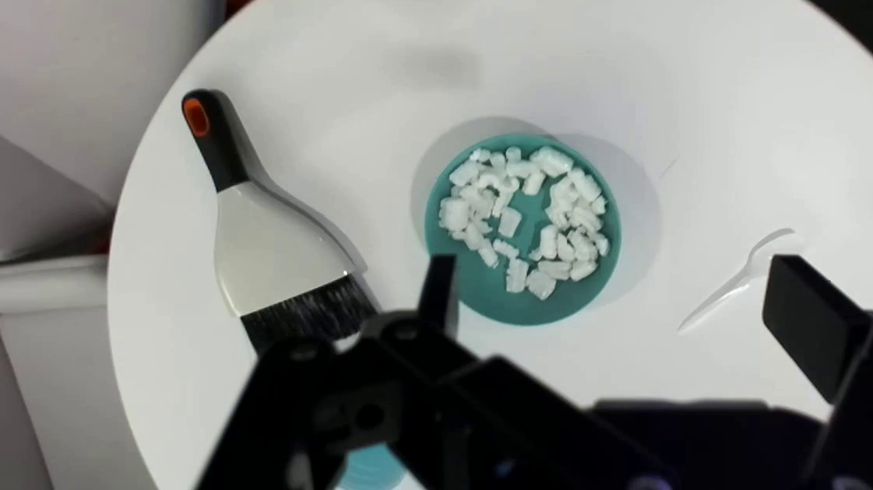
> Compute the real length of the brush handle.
about 0.095 m
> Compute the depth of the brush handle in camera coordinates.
about 0.544 m
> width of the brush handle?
about 0.034 m
